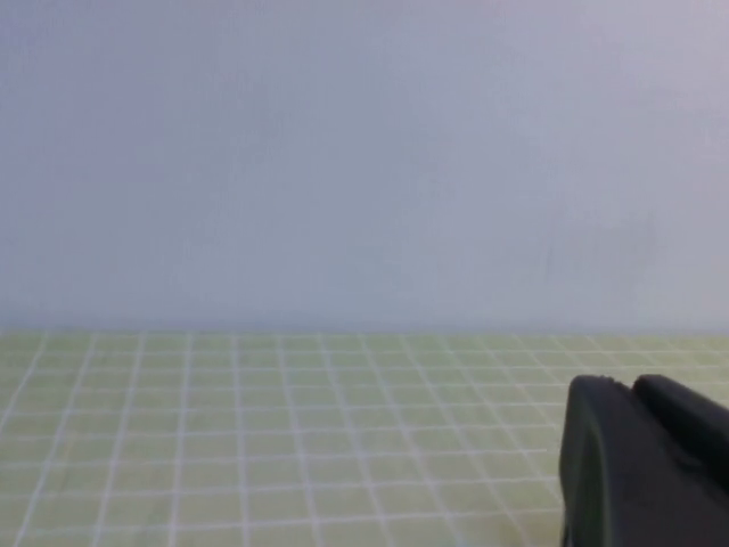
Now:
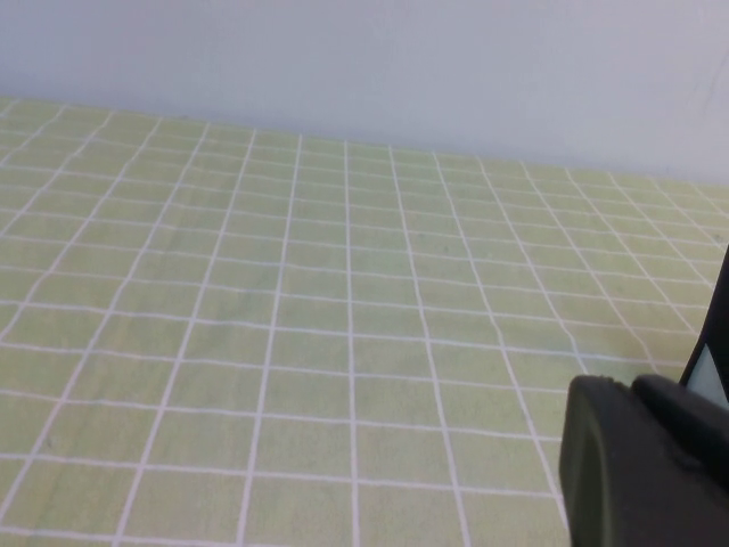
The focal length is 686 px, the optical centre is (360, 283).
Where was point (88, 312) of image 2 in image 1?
out of view
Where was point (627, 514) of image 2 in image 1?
on the gripper
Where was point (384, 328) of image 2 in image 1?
out of view
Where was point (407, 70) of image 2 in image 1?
[285, 266]
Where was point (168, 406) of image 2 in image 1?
out of view
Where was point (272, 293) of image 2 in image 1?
[168, 528]
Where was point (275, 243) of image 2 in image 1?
[168, 466]
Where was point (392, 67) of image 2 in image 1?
[272, 265]
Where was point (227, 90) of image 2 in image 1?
[114, 300]
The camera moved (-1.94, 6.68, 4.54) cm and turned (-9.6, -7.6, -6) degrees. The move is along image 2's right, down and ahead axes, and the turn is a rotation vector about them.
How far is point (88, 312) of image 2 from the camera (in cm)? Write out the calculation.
In image 1: out of view, so can't triangulate
Estimated depth: about 41.3 cm
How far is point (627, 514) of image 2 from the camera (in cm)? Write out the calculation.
In image 1: it moves with the camera, so can't triangulate
Estimated depth: about 6.8 cm
